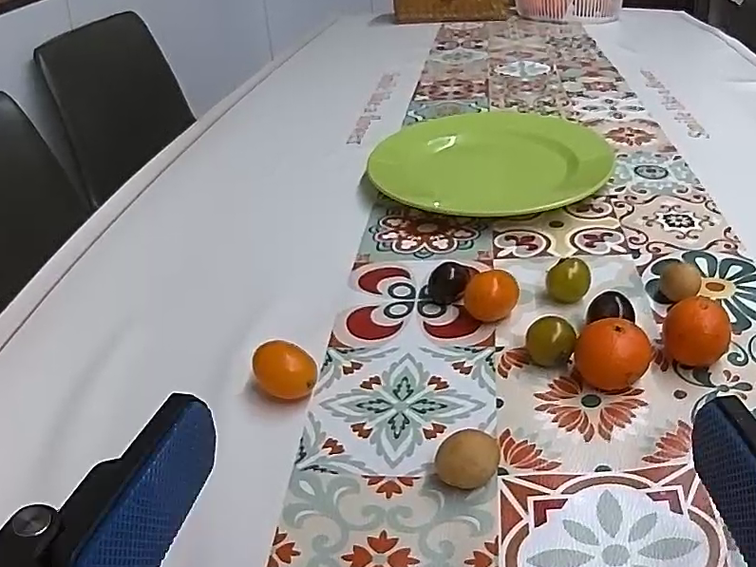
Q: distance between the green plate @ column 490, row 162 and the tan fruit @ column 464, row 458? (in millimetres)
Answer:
342 mm or so.
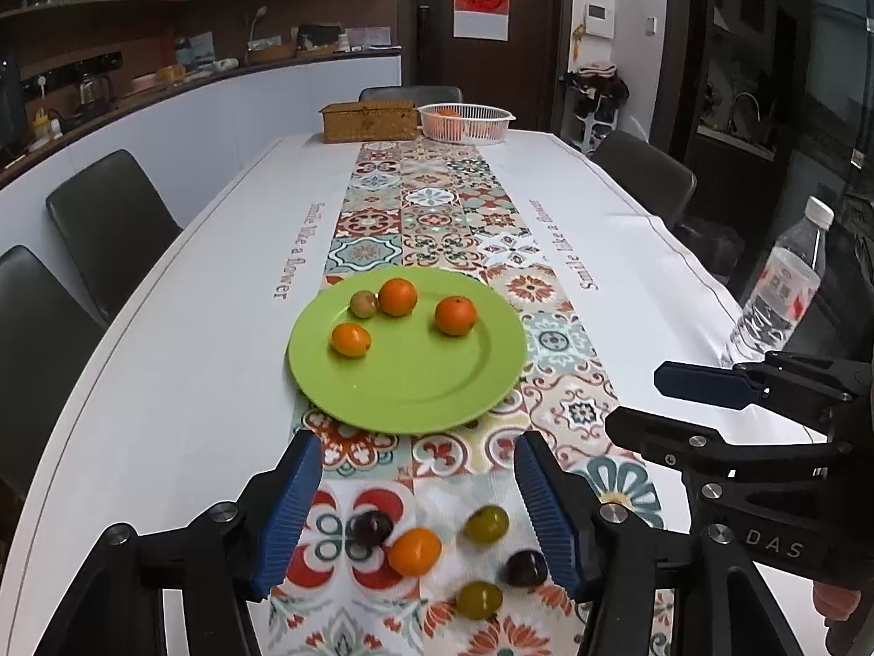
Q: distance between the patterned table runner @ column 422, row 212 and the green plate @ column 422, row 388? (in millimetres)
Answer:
359 mm or so.
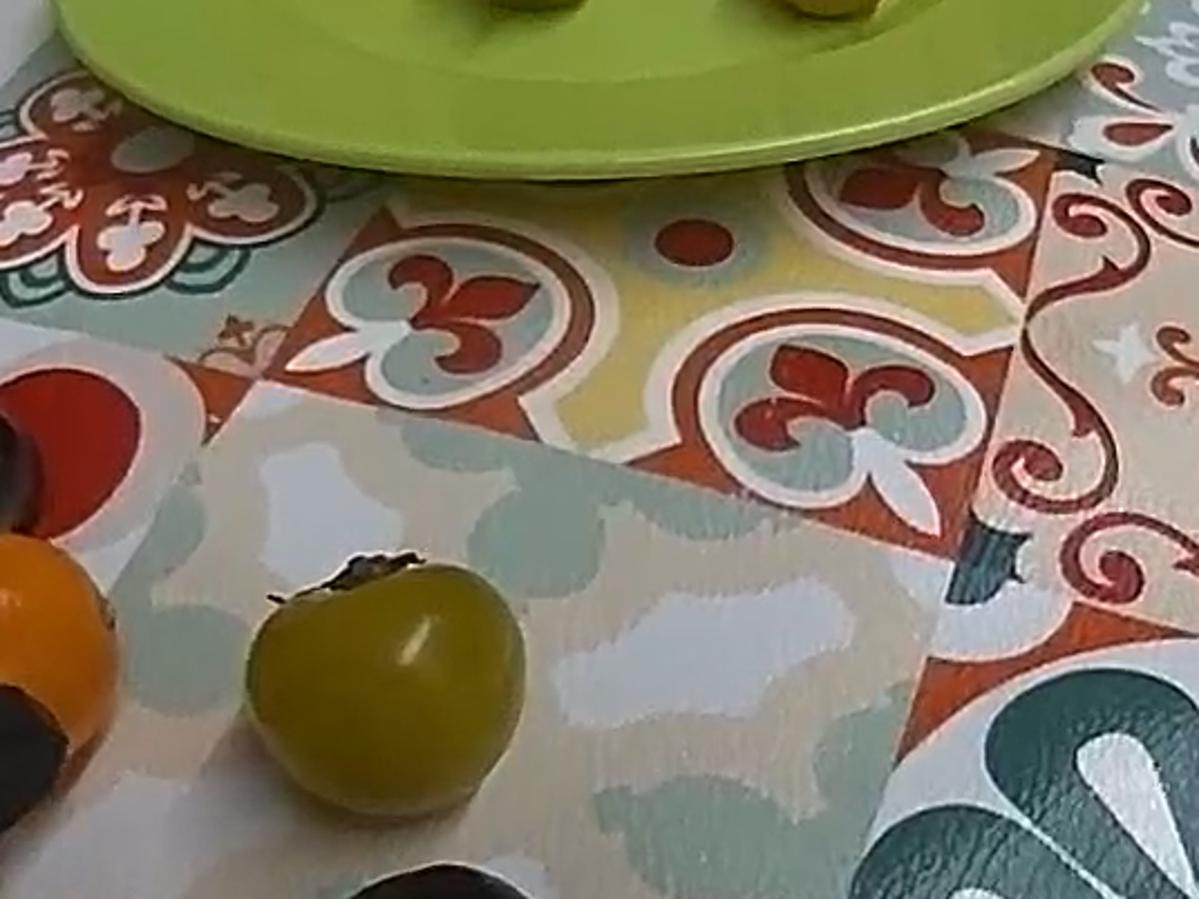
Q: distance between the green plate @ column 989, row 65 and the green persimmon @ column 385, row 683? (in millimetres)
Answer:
135 mm or so.
